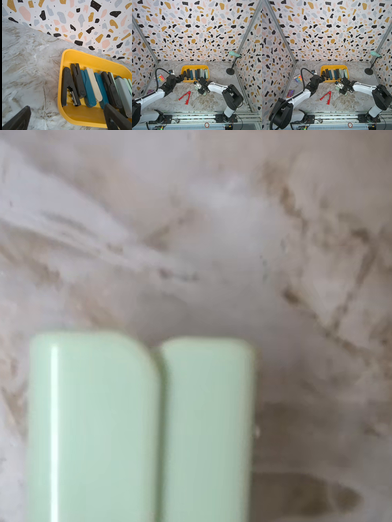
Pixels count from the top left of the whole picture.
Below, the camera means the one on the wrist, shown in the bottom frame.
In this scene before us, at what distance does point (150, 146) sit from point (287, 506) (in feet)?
0.256

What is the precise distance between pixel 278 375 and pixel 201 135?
0.165 feet

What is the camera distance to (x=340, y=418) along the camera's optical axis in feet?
0.391

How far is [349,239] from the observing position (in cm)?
12.4

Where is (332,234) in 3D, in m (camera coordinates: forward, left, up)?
(0.123, -0.028, 0.017)

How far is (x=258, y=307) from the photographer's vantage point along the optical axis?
0.120 meters

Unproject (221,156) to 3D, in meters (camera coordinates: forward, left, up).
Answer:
(0.122, -0.004, 0.032)

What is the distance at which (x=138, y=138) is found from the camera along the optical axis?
121 millimetres

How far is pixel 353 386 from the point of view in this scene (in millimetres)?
120

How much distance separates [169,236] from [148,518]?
0.216ft

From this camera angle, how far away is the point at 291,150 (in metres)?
0.124

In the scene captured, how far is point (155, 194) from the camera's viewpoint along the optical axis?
12.0 centimetres

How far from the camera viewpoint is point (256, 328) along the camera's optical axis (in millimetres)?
119

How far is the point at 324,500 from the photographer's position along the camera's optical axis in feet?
0.383

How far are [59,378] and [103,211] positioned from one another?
0.058 meters

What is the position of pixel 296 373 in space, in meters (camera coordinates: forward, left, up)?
(0.119, -0.021, -0.011)

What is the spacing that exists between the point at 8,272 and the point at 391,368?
0.085 m
